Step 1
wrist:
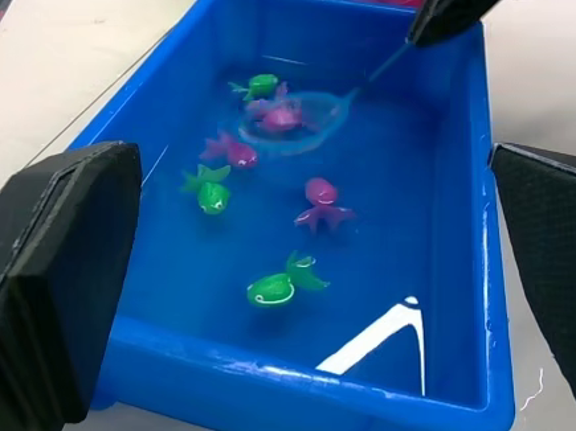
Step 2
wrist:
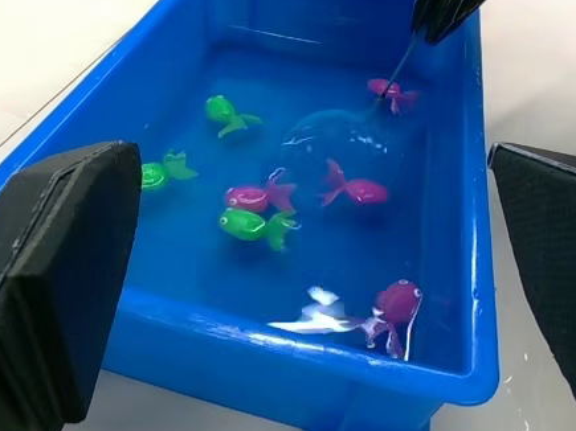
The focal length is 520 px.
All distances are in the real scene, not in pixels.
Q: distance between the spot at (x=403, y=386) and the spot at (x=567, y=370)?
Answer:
8.4 cm
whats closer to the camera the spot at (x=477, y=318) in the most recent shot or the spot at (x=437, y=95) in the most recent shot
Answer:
The spot at (x=477, y=318) in the most recent shot
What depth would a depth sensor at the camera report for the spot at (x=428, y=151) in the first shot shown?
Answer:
33.0 cm
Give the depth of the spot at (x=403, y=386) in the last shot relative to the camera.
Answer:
15.6 cm
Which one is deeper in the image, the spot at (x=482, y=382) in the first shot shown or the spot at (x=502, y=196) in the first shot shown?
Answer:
The spot at (x=482, y=382) in the first shot shown
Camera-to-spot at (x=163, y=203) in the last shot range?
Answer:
27.0 cm
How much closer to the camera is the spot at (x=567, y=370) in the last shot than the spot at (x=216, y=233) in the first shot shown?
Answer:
19.8 cm
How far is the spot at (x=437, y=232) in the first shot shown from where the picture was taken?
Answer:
26.8 cm
